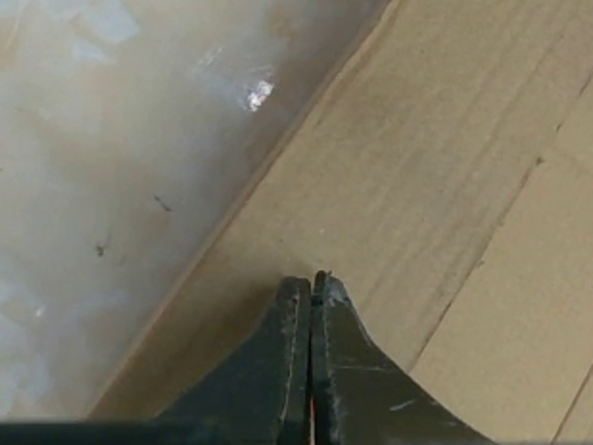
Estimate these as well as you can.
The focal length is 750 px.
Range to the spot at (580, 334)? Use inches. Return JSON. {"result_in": 10.7}
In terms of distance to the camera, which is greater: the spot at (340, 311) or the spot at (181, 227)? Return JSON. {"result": "spot at (181, 227)"}
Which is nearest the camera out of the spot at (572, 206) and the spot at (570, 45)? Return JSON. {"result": "spot at (570, 45)"}
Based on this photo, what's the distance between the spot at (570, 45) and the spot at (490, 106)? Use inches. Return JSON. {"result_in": 1.1}
